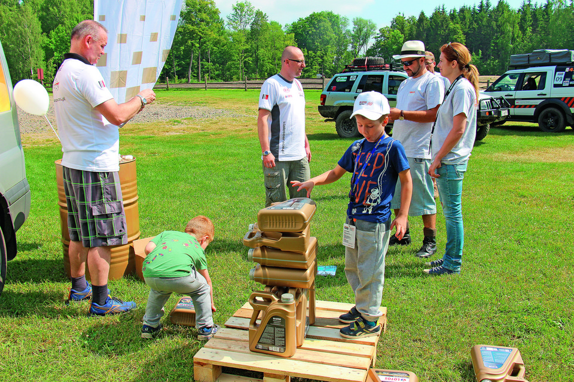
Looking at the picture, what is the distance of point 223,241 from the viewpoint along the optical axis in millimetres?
4918

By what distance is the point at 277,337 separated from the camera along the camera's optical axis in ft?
7.91

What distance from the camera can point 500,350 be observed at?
2604 mm

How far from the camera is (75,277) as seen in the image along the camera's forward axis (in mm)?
3492

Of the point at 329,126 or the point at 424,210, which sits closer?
the point at 424,210

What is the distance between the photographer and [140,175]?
833 centimetres

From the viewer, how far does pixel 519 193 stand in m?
6.83

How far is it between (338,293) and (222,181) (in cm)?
475

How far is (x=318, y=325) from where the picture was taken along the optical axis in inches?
111

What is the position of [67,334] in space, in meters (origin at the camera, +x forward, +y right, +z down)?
(3.04, -1.65, 1.08)

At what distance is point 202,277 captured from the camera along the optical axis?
2.93 metres

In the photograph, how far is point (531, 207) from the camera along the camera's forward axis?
6.05 m

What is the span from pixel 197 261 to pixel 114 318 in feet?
3.20

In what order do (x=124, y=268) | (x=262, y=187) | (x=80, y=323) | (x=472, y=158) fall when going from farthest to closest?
(x=472, y=158) > (x=262, y=187) > (x=124, y=268) > (x=80, y=323)

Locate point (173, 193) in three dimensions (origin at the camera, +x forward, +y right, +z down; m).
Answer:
(6.98, -1.97, 0.05)

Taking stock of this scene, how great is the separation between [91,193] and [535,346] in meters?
3.45

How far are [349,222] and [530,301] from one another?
1.92 metres

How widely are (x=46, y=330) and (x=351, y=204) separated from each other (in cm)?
250

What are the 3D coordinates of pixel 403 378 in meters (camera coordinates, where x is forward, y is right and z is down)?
(2.38, 0.69, 1.10)

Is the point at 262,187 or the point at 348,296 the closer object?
the point at 348,296

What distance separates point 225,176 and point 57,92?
5310 millimetres

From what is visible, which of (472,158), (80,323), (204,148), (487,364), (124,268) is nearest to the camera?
(487,364)

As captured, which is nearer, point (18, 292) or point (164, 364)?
point (164, 364)
